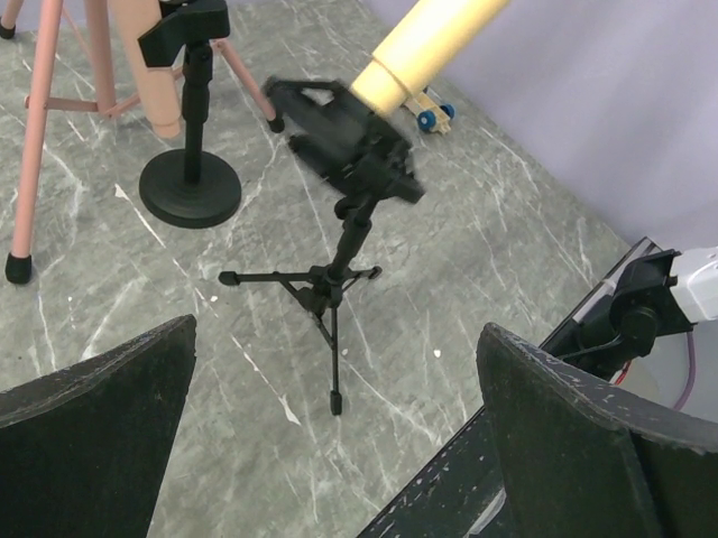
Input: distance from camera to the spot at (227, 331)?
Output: approximately 47.1 centimeters
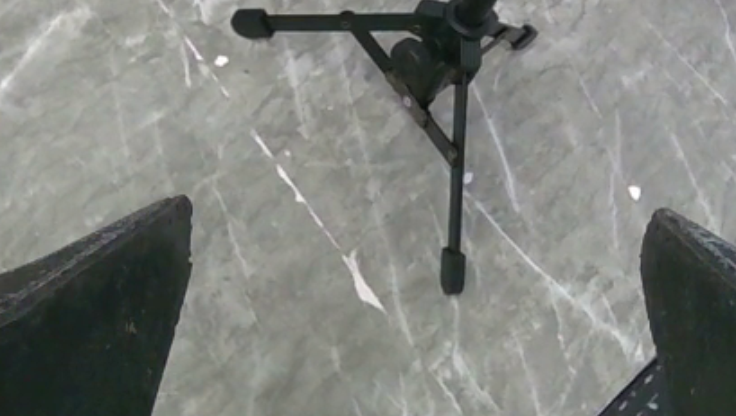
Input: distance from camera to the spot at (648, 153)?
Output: approximately 46.2 centimeters
